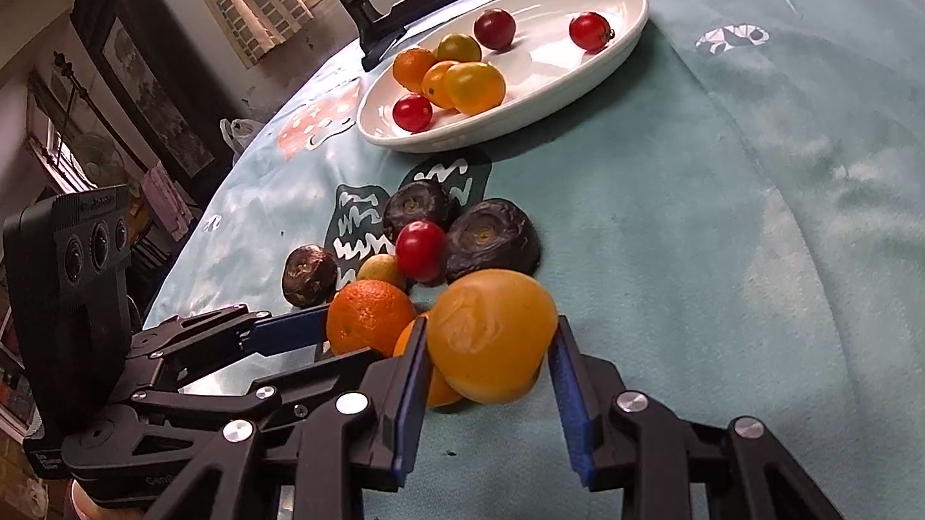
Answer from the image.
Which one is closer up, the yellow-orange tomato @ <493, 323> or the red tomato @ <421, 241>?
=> the yellow-orange tomato
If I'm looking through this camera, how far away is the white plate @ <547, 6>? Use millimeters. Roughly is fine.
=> 348 millimetres
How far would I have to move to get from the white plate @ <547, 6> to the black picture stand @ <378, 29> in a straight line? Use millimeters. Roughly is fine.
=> 332 millimetres
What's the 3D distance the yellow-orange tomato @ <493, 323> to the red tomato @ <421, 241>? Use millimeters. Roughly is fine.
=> 98 millimetres
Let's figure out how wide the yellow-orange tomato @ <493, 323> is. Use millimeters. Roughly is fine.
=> 33 millimetres
